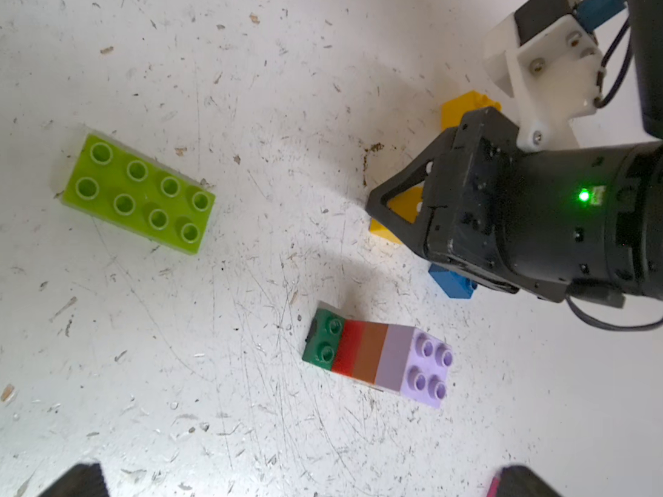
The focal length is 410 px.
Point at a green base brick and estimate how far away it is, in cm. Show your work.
Position in the image: (131, 193)
Edges: (127, 229), (155, 164)
Size in the image = sqrt((155 - 127)**2 + (229 - 164)**2) = 71 px
True size ~ 3.2 cm
Distance from the camera = focal length * true size / size in the image = 410 * 3.2 / 71 = 18.5 cm
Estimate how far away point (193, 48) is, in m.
0.22
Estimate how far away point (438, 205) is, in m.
0.20
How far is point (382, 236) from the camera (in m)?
0.28
